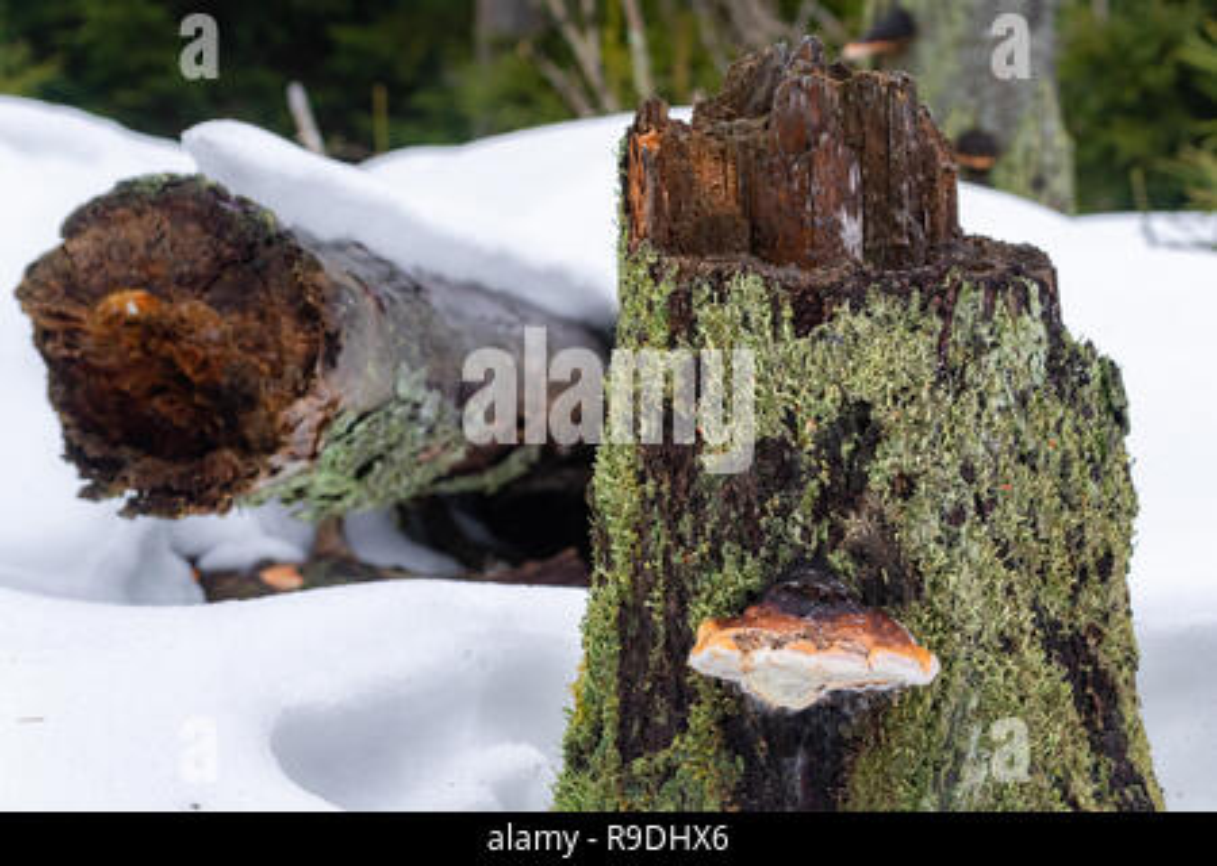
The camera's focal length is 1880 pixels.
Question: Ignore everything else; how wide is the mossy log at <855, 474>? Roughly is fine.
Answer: 31 cm

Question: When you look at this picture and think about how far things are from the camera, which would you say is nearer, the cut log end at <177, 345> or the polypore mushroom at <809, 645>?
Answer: The polypore mushroom

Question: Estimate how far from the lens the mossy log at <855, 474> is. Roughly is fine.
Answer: 106 cm

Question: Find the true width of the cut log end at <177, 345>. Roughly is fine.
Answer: 25 cm

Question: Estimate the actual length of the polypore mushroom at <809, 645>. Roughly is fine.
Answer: 13 cm

